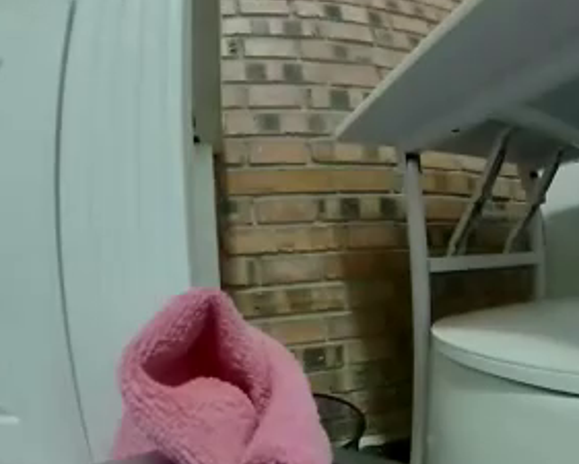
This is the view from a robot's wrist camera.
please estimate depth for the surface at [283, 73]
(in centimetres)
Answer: 65.3 centimetres
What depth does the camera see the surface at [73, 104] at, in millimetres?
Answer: 109 millimetres
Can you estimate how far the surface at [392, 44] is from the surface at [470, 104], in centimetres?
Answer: 44.5 centimetres
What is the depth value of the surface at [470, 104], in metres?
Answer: 0.385 metres
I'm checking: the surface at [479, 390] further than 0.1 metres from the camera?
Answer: Yes
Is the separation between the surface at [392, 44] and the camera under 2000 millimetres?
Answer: Yes
